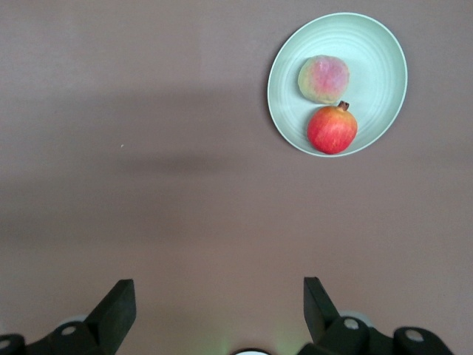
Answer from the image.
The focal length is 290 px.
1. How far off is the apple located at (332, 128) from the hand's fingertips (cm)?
35.3 centimetres
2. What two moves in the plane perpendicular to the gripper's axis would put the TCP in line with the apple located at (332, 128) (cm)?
right: 16.2 centimetres, then up: 10.5 centimetres
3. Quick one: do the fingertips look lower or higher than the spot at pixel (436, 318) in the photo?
higher
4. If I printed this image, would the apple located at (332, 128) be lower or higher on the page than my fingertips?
higher
